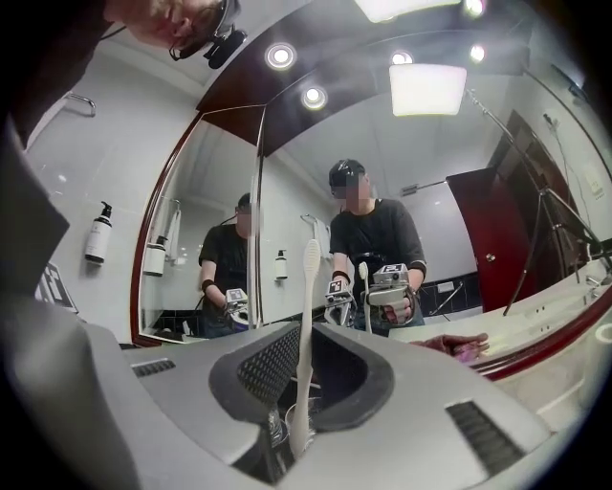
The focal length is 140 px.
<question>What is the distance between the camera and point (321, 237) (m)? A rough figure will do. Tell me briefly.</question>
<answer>Maybe 1.3 m.</answer>
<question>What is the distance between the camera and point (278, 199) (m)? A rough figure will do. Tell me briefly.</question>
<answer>Maybe 1.0 m.</answer>
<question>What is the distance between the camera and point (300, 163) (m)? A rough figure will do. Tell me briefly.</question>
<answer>Maybe 1.3 m.</answer>
